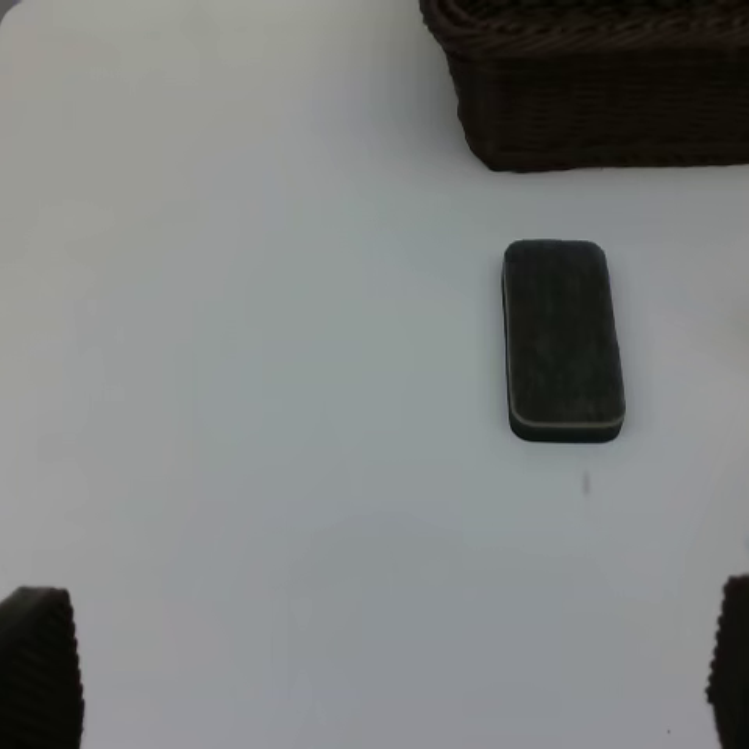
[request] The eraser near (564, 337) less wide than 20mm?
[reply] No.
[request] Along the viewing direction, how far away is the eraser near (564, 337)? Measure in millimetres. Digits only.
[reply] 439
